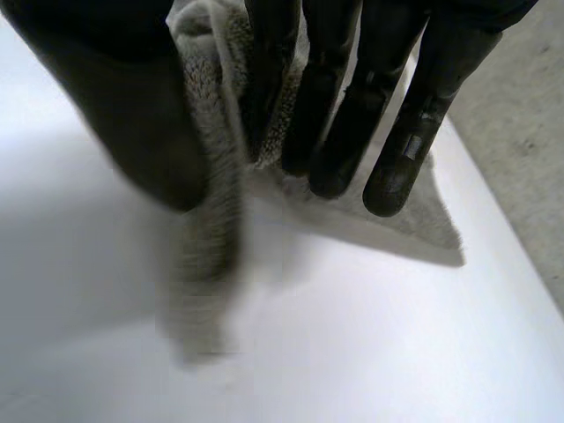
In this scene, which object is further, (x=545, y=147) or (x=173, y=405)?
(x=545, y=147)

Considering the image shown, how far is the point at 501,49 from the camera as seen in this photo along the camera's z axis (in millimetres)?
521

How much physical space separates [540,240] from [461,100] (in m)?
0.248

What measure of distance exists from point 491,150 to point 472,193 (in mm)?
130

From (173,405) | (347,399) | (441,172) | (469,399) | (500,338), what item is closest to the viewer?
(173,405)

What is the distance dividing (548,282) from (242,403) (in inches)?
21.96

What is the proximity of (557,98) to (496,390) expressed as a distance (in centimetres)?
43.3

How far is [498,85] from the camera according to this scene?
0.529 metres

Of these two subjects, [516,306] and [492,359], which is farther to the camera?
[516,306]

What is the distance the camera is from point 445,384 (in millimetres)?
215

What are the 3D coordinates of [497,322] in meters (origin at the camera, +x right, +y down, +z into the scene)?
(0.200, 0.105, 0.314)

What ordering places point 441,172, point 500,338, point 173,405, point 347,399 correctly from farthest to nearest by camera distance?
point 441,172, point 500,338, point 347,399, point 173,405

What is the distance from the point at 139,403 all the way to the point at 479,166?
23.22 inches

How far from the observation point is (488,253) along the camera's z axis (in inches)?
15.40

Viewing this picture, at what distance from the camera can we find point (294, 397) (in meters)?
0.146

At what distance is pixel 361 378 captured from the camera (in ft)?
0.569

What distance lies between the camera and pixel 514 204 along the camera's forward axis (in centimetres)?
52.8

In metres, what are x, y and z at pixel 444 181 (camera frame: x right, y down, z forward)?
(0.193, -0.032, 0.404)

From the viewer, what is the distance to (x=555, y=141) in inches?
19.18

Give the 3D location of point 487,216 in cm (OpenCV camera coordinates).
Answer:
(28.1, 1.0, 46.4)

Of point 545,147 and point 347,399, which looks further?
point 545,147

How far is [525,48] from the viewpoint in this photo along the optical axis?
0.501 m

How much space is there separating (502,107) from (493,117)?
18mm
